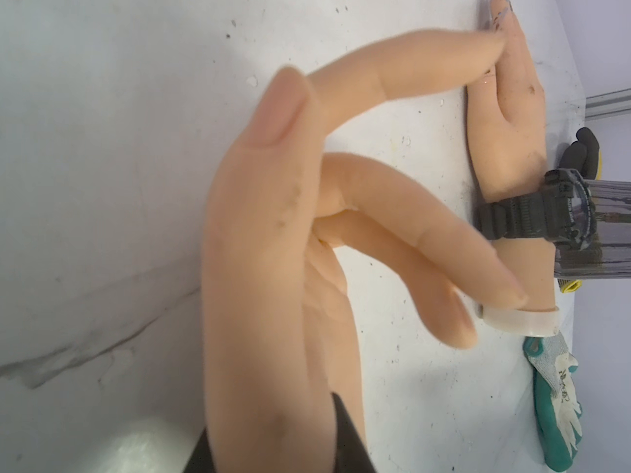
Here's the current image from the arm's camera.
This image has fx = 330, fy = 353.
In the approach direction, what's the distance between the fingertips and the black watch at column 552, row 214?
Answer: 13.6 centimeters
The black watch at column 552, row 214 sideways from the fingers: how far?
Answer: Right by 18.0 centimeters
